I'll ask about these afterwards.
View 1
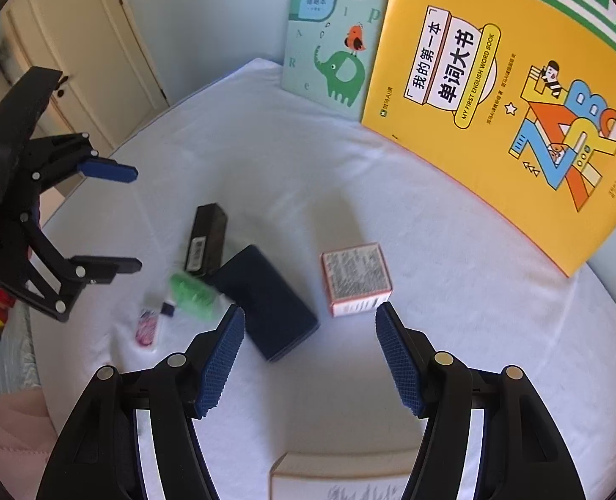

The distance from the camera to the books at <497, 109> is 175mm.
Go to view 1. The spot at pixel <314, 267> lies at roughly 228mm from the camera.
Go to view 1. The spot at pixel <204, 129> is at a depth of 356mm.
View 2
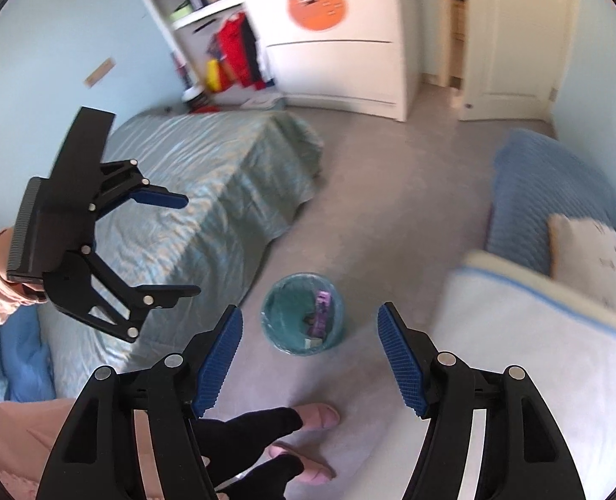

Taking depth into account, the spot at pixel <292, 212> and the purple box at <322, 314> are 461mm apart.
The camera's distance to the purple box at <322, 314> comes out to 828mm.
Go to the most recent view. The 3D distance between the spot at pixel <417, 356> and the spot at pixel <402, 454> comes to 138mm.
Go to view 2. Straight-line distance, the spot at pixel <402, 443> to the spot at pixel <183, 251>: 718mm.
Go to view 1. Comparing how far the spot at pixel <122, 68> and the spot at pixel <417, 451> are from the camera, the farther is the spot at pixel <122, 68>.
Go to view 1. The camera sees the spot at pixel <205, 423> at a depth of 172mm.
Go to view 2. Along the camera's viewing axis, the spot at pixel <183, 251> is 700mm out.
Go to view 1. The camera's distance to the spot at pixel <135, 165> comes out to 346mm.
